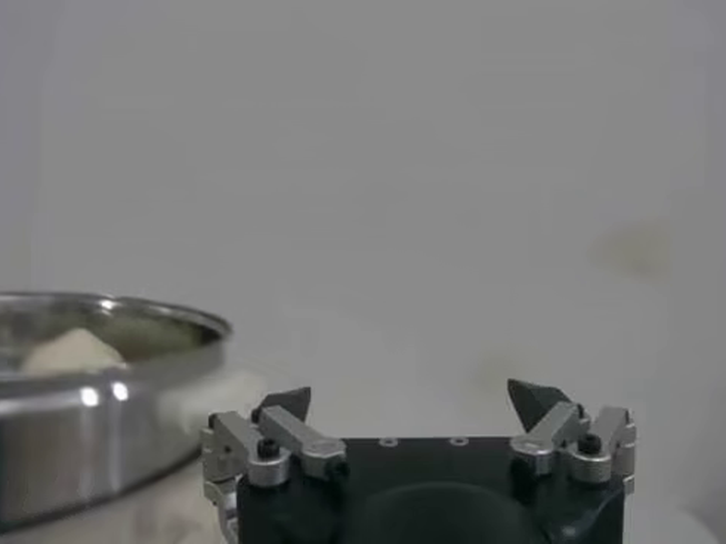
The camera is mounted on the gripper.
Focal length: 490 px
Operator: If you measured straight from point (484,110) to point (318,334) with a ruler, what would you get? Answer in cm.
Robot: 36.4 cm
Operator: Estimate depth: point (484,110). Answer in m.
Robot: 0.619 m
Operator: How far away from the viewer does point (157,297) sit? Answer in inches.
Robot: 27.2 in
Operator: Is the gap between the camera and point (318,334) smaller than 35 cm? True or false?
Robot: false
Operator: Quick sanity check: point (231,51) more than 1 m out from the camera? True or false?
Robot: false
